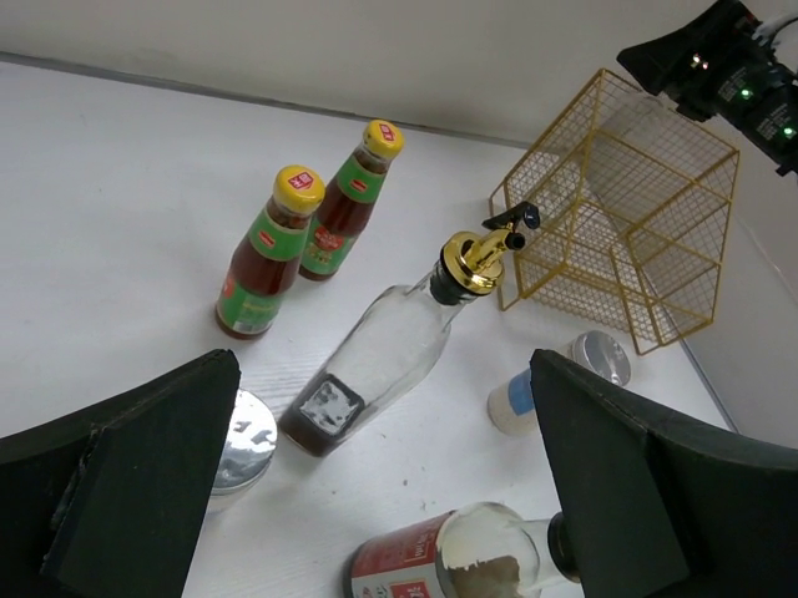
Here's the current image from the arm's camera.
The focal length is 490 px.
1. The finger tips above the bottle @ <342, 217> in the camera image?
no
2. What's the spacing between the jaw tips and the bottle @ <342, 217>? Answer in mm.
315 millimeters
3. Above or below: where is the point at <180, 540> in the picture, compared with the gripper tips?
below
